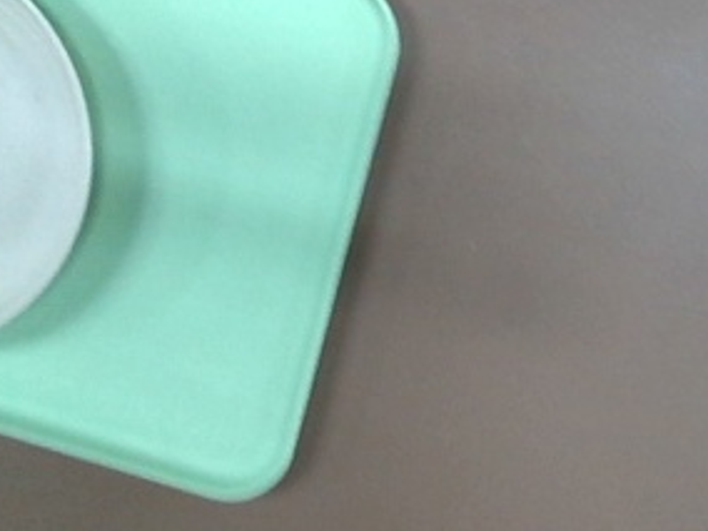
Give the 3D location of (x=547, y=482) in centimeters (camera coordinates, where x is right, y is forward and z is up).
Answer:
(9.5, 47.1, -10.6)

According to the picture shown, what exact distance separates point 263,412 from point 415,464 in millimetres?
79

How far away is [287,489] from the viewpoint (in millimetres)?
500

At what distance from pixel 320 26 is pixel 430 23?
5.2 cm

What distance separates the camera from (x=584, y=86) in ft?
1.423

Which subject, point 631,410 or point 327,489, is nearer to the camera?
point 631,410

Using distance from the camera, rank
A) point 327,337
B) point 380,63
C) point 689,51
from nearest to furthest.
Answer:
point 689,51 → point 380,63 → point 327,337

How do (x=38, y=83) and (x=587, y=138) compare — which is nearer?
(x=587, y=138)

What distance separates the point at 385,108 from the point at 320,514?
20.6cm

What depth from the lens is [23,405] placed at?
52.0 cm

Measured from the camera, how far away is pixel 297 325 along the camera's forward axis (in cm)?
48.1

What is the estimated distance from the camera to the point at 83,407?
0.513 m

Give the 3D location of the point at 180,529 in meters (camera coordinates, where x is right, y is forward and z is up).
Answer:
(-0.086, 0.516, -0.134)

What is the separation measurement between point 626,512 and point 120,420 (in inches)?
10.07

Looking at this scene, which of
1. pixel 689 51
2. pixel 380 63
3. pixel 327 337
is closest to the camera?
pixel 689 51

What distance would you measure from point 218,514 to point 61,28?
0.830ft

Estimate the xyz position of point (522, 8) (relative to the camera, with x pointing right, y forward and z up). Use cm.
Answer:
(7.7, 43.4, 11.9)

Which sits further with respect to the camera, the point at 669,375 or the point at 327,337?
the point at 327,337

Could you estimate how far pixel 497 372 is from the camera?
18.37 inches

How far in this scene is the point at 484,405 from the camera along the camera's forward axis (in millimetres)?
471

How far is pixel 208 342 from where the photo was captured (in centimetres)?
49.3

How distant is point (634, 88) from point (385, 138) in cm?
11.9

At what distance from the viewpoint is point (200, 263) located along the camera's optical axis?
19.15 inches
